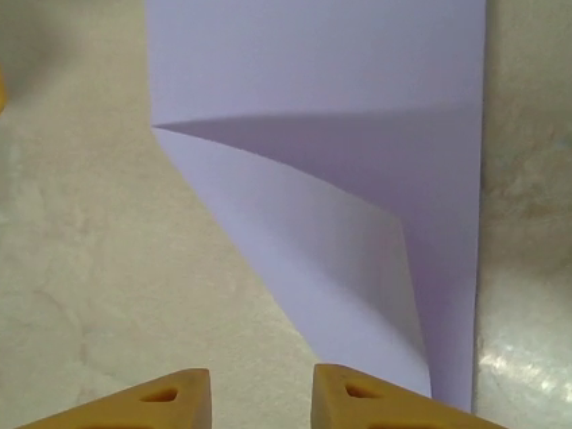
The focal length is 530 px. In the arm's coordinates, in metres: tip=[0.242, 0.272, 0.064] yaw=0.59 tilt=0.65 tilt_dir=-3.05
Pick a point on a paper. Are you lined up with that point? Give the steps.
Paper: at (315, 6)
Spot straight below the gripper: (376, 302)
Error right in the picture ≈ -0.017 m
Error up in the picture ≈ 0.073 m
Picture right, in the arm's axes = (cos(yaw), sin(yaw)) = (cos(0.59), sin(0.59)) = (0.831, 0.556)
Picture up, in the arm's axes = (-sin(yaw), cos(yaw)) = (-0.556, 0.831)
Move = error right × picture right + error up × picture up = -0.017 × (0.831, 0.556) + 0.073 × (-0.556, 0.831) = (-0.055, 0.051) m
New position = tip + move = (0.242, 0.272) + (-0.055, 0.051) = (0.187, 0.323) m
Length of the move = √((-0.055)² + 0.051²) = 0.075 m
Lined up (within 0.02 m)? 0.075 ≥ 0.02, so no
